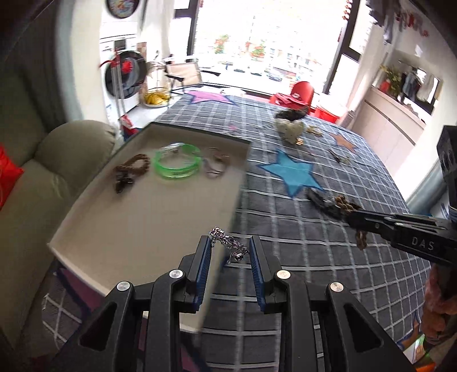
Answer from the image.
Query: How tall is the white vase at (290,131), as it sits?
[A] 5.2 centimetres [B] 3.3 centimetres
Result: [A] 5.2 centimetres
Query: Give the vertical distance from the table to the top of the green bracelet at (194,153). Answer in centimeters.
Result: 1.6 centimetres
